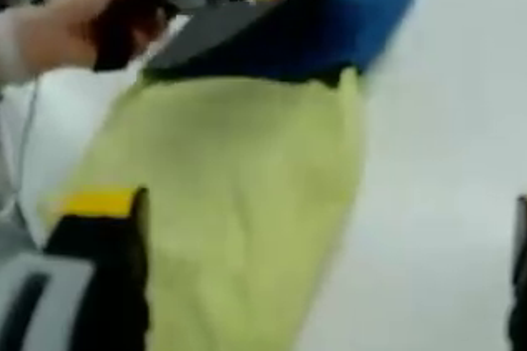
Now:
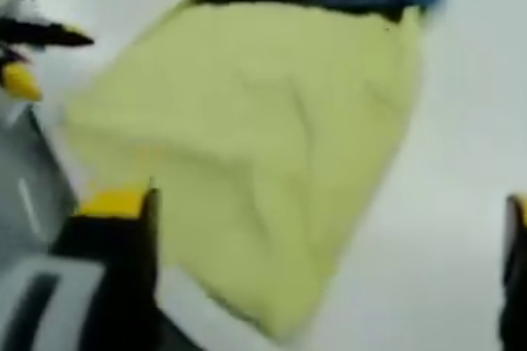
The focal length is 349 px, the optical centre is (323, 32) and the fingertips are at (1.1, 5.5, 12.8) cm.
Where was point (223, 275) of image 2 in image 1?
out of view
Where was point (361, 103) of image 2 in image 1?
[301, 185]
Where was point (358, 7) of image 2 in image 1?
[297, 75]
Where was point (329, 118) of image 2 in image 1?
[268, 210]
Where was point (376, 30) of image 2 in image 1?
[316, 99]
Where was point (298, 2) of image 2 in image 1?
[241, 74]
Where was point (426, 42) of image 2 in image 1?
[368, 105]
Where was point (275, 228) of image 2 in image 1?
[220, 332]
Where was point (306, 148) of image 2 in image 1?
[246, 244]
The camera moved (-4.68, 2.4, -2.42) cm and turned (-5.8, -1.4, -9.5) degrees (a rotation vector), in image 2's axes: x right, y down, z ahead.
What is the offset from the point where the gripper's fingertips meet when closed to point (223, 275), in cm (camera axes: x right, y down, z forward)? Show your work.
Match in image 1: out of view, so can't triangulate
Estimated depth ≈ 14.6 cm
Right of the camera ≈ -5.3 cm
Down from the camera ≈ 12.7 cm
Offset = (right, down, depth) − fingertips = (-5.3, 12.7, 14.6) − (1.1, 5.5, 12.8) = (-6.4, 7.2, 1.8) cm
Between the fingers? no
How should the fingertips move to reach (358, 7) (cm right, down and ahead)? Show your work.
Match in image 1: (297, 75)
Lens distortion: small
Corrected for the turn = (297, 75) rotated by (5.8, 1.4, 9.5) degrees = (302, 35)
Disparity in x = 302 − 358 = -56 px
Pixels from centre = 302 − 323 = -21 px
Depth = (focal length × move right − pixels from centre × move ahead) ÷ disparity = (349 × (-4.68) − (-21) × (-2.42)) ÷ (-56) = (-1633.32 − 50.82) ÷ (-56) = -1684.14 ÷ (-56) = 30.1 cm
Right of the camera = (x − centre x) × depth ÷ focal length = (358 − 323) × 30.1 ÷ 349 = 3.0 cm
Down from the camera = (y − centre y) × depth ÷ focal length = (7 − 32) × 30.1 ÷ 349 = -2.2 cm
Offset = (right, down, depth) − fingertips = (3.0, -2.2, 30.1) − (1.1, 5.5, 12.8) = (1.9, -7.7, 17.3) cm
Between the fingers? no
